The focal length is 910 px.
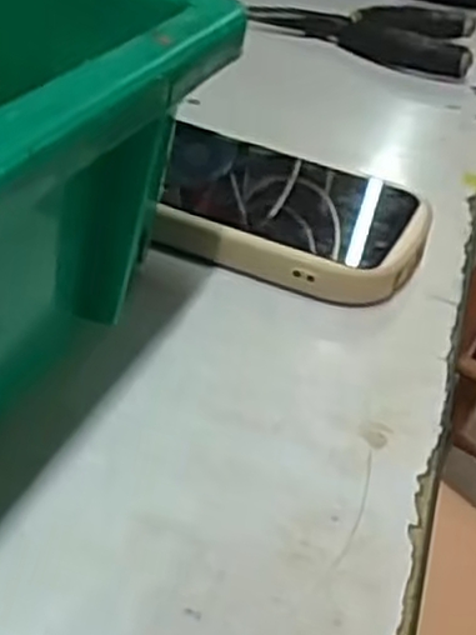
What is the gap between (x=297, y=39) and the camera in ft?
1.740

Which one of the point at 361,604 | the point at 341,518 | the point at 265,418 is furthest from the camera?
the point at 265,418

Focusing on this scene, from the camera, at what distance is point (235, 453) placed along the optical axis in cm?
21.2

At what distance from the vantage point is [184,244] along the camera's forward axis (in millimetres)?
291

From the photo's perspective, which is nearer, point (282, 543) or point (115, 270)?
point (282, 543)

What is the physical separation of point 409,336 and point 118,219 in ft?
0.329

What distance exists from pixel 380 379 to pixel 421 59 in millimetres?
300

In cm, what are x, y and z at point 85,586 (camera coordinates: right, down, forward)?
(-3.0, 5.2, 17.1)

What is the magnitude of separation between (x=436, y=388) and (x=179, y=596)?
11.1cm

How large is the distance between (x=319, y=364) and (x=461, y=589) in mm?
130

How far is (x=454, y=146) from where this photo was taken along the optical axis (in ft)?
1.417

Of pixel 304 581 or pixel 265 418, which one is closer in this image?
pixel 304 581

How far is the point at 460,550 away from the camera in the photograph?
1.126ft

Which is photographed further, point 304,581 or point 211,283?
point 211,283

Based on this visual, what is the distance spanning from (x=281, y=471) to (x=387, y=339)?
76 millimetres

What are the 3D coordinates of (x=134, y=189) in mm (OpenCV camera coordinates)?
(-25, -30, 220)

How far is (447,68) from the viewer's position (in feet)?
1.669

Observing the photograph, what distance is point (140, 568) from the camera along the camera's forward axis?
0.582 ft

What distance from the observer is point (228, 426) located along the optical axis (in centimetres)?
22.0

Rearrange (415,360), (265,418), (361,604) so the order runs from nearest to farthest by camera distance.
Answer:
(361,604) < (265,418) < (415,360)

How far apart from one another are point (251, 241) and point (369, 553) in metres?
0.120

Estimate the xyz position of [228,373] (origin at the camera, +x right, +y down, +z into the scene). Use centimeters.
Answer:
(-0.3, 1.5, 24.1)

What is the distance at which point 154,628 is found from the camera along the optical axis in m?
0.165
